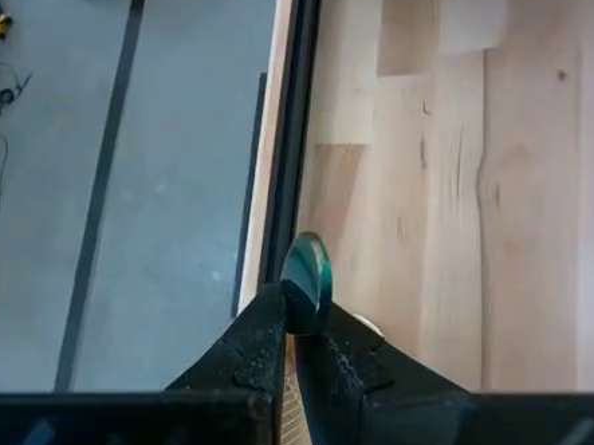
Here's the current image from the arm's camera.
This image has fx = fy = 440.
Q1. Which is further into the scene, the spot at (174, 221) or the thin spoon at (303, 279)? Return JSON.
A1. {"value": "spot at (174, 221)"}

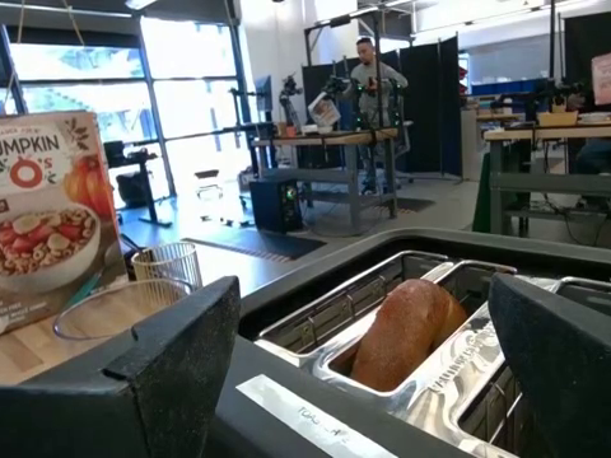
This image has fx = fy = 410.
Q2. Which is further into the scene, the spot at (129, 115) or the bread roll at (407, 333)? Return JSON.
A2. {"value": "spot at (129, 115)"}

